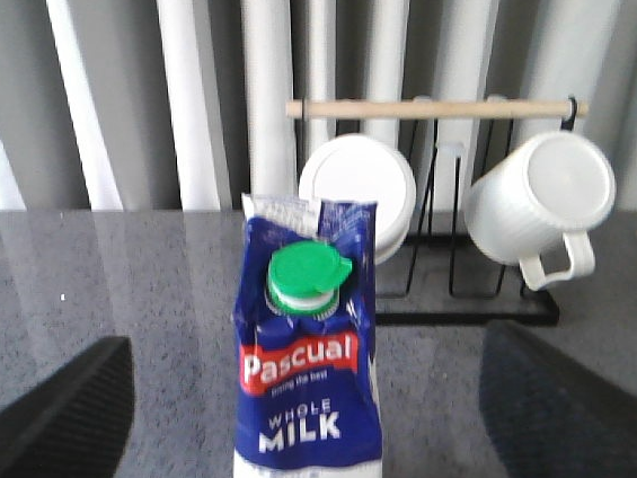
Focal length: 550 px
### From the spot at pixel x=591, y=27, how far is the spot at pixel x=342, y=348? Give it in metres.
roughly 0.481 meters

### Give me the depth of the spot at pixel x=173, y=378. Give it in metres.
The depth is 0.432 meters.

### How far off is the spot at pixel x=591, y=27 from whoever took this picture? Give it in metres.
Depth: 0.544 meters.

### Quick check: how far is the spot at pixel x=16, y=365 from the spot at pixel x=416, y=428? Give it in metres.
Roughly 0.312 meters.

